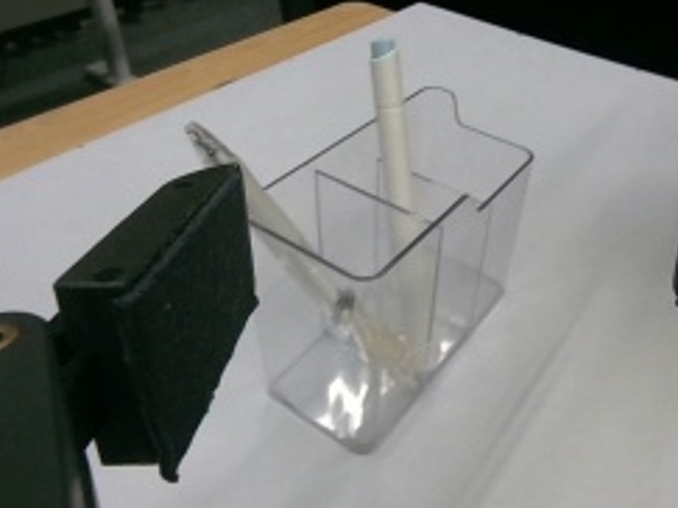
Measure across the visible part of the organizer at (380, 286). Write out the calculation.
True size ≈ 15.2 cm
Opposite edges: (269, 386), (474, 128)
Size in the image = sqrt((474 - 269)^2 + (386 - 128)^2) = 330 px
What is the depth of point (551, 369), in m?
0.292
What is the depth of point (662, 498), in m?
0.245
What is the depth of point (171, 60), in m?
1.972
